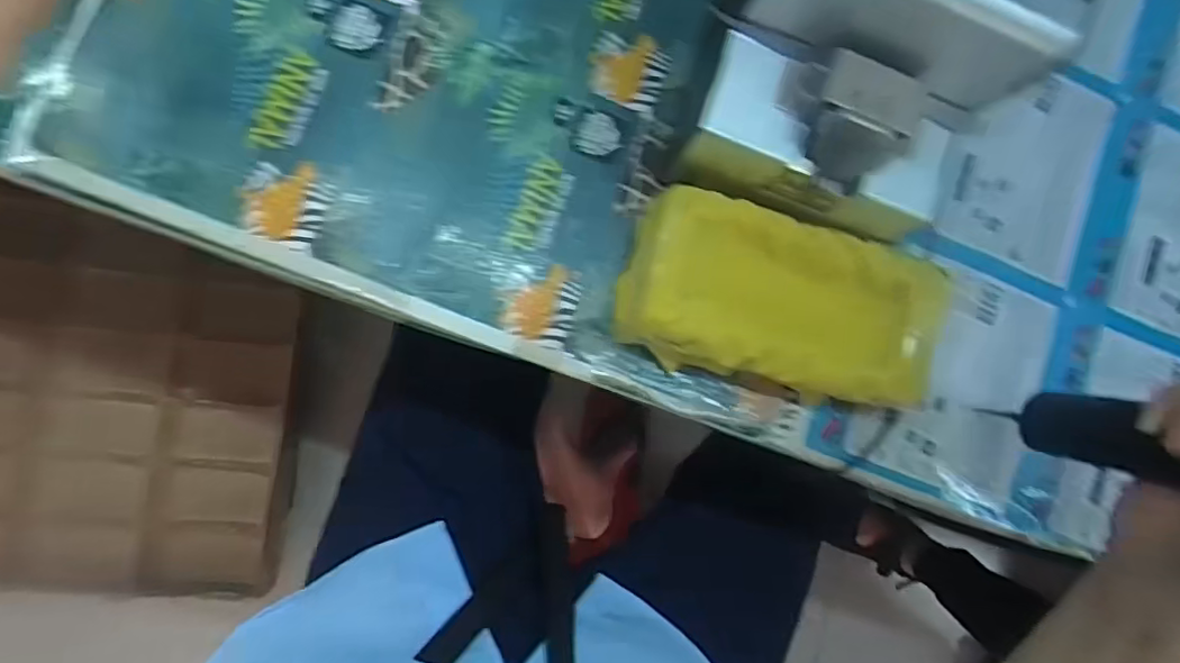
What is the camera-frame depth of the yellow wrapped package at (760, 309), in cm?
36.8
